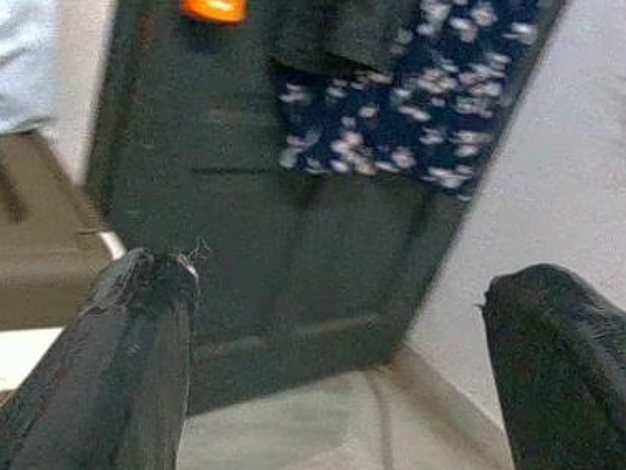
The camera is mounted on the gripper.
Prompt: What's the distance to point (149, 38) from the camera position?
Response: 77.2 cm

Prompt: How far is point (45, 103) from where the picture was taken?
Response: 37.3 cm

Prompt: Check whether the distance from the camera to point (431, 19) is below 71 cm. Write 1 for yes and 0 for no.
Response: 0

Prompt: Say whether point (610, 348) is located less than 4 cm from the camera that shot this. Write 1 for yes and 0 for no.
Response: 0

